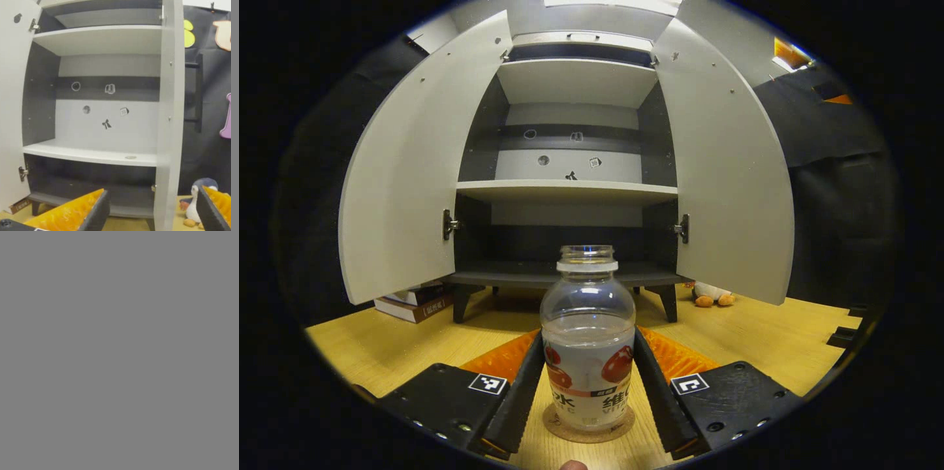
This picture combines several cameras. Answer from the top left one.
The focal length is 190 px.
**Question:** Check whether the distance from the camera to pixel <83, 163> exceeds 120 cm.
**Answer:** no

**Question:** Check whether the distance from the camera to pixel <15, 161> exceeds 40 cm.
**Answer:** yes

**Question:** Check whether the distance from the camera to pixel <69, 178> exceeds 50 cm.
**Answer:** yes

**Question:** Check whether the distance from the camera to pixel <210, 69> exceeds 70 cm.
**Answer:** yes

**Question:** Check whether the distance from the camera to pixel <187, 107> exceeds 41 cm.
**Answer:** yes

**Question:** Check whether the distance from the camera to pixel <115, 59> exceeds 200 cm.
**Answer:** no

